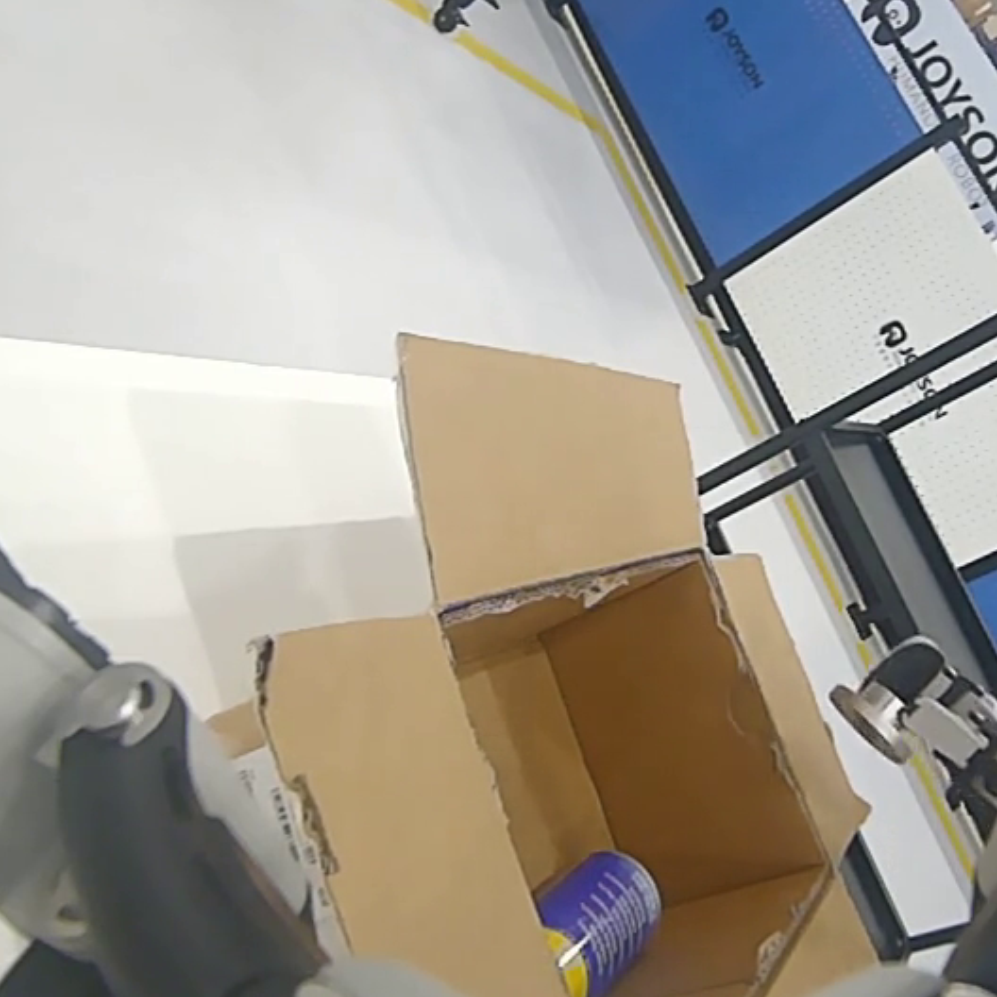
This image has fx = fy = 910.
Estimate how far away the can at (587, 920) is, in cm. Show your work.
Real size ≈ 6.6 cm
Edge pixels: (547, 886), (634, 960)
Apparent size = √((634 − 547)² + (960 − 886)²) = 114 px
Distance from the camera = focal length × real size ÷ apparent size = 910 × 6.6 ÷ 114 = 52.7 cm
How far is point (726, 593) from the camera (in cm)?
64.0
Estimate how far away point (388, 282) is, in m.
1.939
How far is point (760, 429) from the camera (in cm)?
342.3
